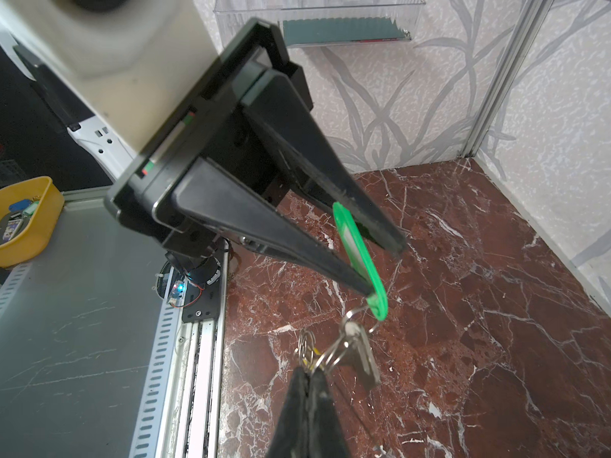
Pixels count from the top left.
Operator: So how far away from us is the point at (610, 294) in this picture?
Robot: 498 millimetres.
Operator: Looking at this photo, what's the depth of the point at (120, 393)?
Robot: 435 millimetres.
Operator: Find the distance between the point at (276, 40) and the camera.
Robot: 115 millimetres.
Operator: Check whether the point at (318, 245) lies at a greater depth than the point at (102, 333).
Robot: No.
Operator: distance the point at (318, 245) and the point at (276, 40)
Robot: 89 millimetres.
